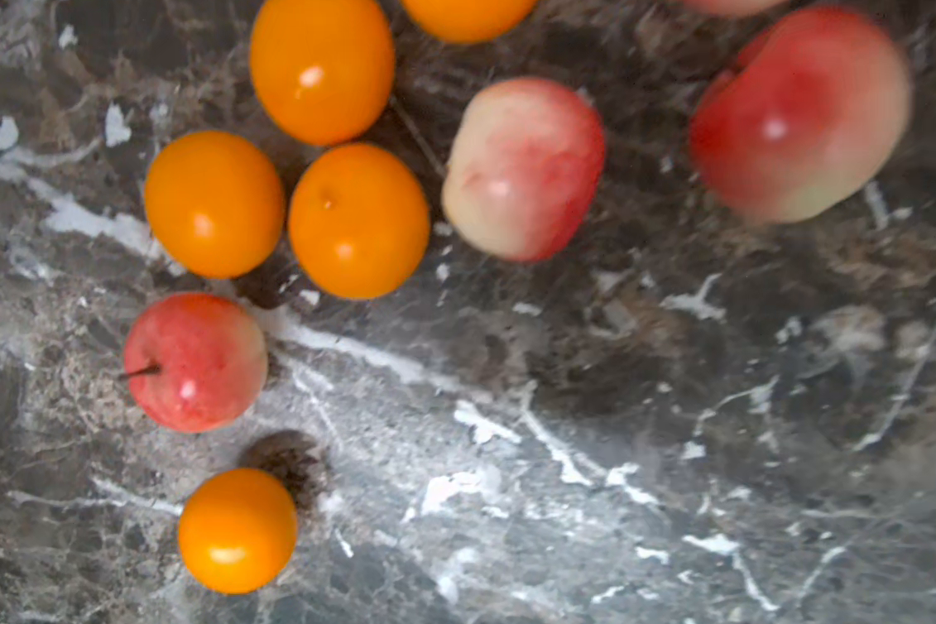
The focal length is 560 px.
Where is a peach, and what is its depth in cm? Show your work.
Location: (526, 160)
Edges: (453, 145), (594, 192)
Apparent size = sqrt((594 - 453)**2 + (192 - 145)**2) = 149 px
Actual size ~ 3.0 cm
Distance from the camera = focal length * actual size / apparent size = 560 * 3.0 / 149 = 11.3 cm
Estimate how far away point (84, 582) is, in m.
0.203
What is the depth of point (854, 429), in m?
0.138
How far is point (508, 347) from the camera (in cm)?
15.1
